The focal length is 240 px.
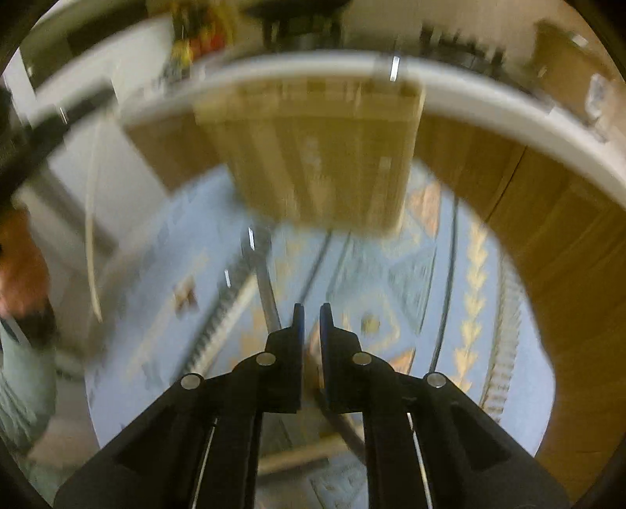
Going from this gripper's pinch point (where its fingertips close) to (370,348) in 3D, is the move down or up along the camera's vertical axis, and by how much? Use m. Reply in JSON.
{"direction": "down", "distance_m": 0.043}

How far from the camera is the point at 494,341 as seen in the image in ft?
0.547

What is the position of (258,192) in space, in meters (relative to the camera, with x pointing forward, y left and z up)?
(0.239, 0.055, 0.064)

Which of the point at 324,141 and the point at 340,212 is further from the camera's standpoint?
the point at 340,212

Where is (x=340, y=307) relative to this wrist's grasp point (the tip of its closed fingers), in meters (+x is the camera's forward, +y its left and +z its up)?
(0.084, -0.026, -0.011)

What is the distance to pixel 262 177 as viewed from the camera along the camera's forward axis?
212mm

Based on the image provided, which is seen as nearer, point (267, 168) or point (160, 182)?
point (267, 168)

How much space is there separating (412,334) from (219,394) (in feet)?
0.570

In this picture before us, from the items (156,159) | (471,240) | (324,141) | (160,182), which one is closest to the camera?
(324,141)

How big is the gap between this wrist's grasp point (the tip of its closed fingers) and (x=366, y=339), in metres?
0.089

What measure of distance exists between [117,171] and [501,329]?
3.026 feet

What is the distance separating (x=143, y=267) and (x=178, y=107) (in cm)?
35.8

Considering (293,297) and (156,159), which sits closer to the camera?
(293,297)

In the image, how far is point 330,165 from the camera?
6.74 inches

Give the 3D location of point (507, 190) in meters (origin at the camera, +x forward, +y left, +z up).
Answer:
(0.332, -0.371, 0.121)

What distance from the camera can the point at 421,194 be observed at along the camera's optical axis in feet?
0.862

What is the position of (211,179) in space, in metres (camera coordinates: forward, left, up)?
(0.346, 0.159, 0.120)

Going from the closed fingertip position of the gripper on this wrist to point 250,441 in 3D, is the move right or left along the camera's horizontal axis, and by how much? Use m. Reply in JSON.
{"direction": "left", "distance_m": 0.016}

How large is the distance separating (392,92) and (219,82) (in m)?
0.332

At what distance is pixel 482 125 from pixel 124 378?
23.45 inches

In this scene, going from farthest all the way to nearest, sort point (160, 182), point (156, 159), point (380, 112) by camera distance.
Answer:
point (160, 182) → point (156, 159) → point (380, 112)

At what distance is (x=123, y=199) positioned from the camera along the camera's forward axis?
0.588 metres

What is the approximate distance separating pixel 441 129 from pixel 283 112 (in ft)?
0.953

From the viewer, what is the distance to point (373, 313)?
0.206m

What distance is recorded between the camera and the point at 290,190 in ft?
0.708

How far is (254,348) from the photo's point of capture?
206 millimetres

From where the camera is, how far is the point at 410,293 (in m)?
0.208
